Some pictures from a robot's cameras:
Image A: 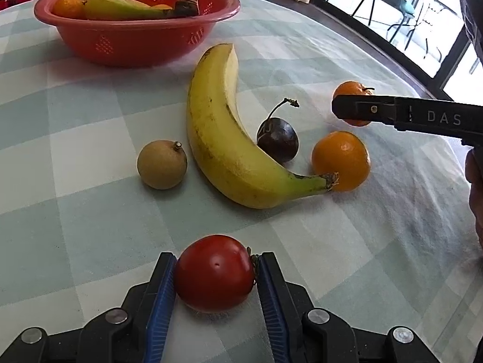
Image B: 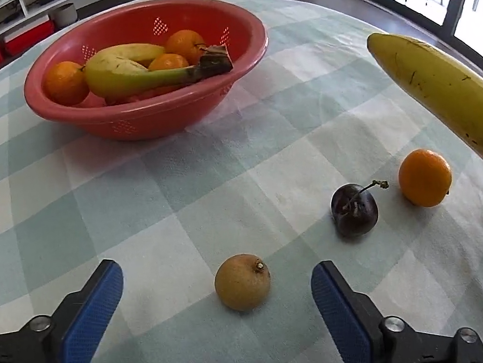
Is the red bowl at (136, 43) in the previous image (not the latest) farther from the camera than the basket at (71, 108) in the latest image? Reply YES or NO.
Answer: YES
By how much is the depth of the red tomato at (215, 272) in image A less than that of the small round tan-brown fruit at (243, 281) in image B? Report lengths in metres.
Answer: 0.020 m
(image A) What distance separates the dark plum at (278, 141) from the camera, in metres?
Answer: 0.181 m
